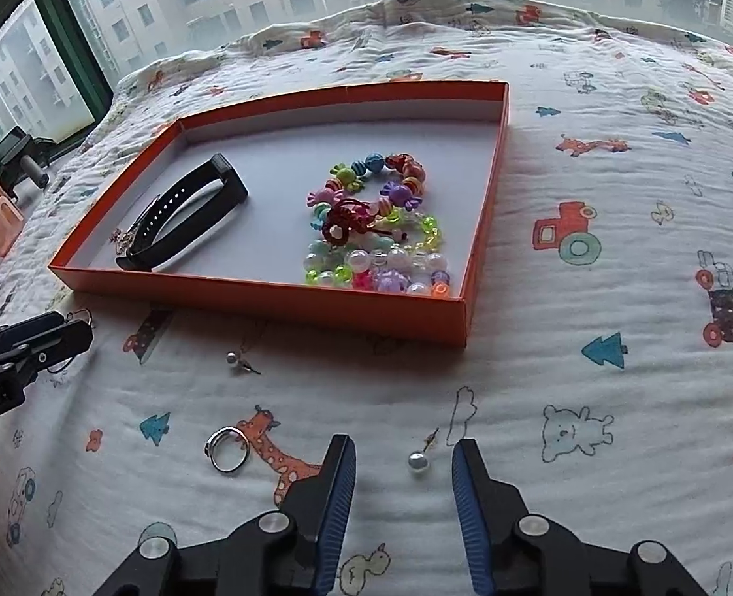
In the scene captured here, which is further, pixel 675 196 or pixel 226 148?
pixel 226 148

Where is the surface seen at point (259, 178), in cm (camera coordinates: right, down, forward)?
(-7.6, -8.5, 26.6)

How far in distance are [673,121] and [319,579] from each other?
1.151 ft

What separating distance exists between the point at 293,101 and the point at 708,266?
30.6 cm

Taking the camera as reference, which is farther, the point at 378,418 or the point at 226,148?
the point at 226,148

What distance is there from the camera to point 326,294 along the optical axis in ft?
0.475

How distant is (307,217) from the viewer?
8.78 inches

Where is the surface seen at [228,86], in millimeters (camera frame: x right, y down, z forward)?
(-176, -267, 433)

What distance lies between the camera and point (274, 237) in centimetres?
21.8

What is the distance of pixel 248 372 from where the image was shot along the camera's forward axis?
0.167 meters

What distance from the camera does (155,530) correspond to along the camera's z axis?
0.128 m

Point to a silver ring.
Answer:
(225,449)

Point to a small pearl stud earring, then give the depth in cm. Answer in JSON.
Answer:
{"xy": [419, 462], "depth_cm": 12.3}

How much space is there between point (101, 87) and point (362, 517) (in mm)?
861

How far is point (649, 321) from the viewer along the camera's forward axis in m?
0.134

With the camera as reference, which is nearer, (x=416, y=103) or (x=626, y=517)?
(x=626, y=517)

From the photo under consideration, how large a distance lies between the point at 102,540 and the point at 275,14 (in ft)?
2.094

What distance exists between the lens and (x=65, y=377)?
0.199 m

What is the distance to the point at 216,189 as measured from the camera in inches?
10.82
